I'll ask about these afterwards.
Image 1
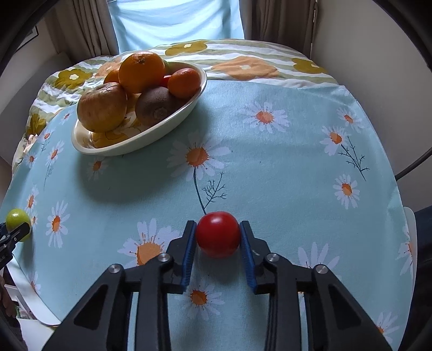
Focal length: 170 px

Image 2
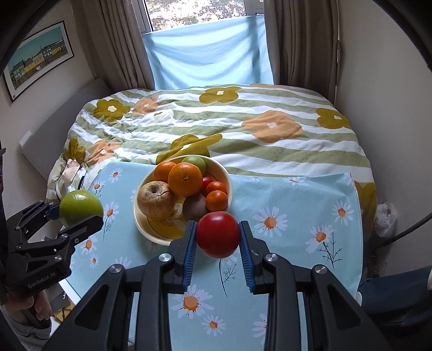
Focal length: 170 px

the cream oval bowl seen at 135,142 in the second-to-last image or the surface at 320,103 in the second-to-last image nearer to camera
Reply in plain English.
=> Should be the cream oval bowl seen at 135,142 in the second-to-last image.
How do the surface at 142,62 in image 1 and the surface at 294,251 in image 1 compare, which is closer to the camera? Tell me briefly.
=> The surface at 294,251 in image 1.
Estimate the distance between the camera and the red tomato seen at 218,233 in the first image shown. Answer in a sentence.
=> Its depth is about 10.3 centimeters.
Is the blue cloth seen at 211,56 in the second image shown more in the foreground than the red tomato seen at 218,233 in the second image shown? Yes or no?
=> No.
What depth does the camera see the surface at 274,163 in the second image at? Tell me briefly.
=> About 59.6 centimeters from the camera.
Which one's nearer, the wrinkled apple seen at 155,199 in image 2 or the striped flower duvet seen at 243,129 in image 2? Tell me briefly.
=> Looks like the wrinkled apple.
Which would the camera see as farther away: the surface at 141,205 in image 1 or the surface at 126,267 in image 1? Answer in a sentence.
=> The surface at 141,205 in image 1 sits farther back.
